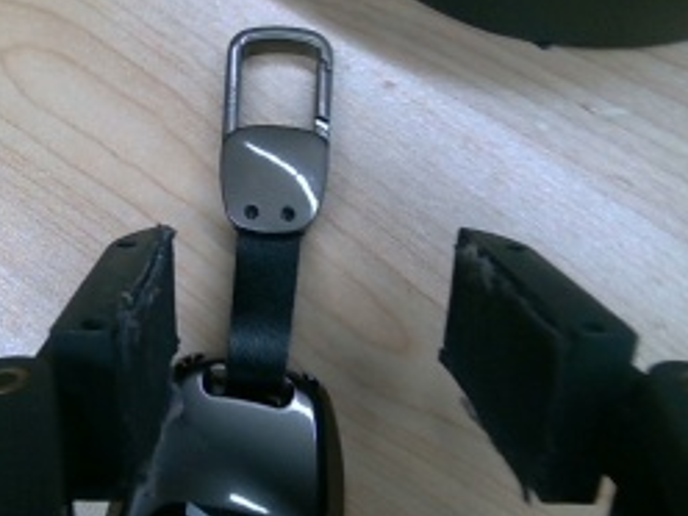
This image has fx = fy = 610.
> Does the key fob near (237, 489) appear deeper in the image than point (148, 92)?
No
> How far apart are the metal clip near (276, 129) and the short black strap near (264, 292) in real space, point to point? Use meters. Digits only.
0.027
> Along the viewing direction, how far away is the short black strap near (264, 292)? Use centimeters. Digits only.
9.4
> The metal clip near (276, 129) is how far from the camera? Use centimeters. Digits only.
9.9
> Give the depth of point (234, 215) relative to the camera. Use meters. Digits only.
0.095
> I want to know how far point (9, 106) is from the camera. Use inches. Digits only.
4.6
